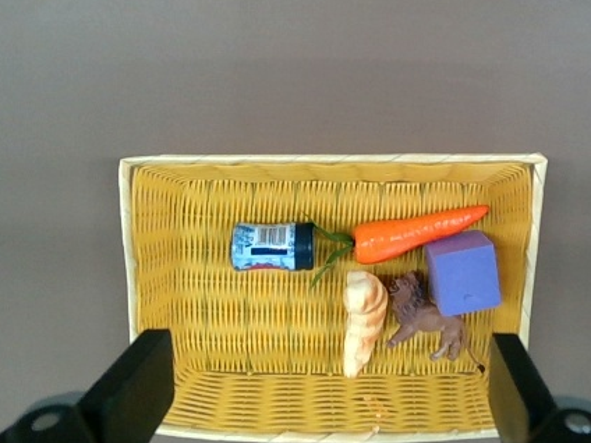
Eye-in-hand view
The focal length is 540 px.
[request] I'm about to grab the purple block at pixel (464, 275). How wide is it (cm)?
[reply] 6.6 centimeters
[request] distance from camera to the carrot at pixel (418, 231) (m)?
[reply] 0.536 meters
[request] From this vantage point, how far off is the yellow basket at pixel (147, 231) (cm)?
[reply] 51.5 centimeters
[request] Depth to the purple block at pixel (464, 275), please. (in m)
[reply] 0.509 meters
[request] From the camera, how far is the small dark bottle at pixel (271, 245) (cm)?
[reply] 51.5 centimeters
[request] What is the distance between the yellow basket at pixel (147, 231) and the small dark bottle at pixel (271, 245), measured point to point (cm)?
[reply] 12.0 centimeters
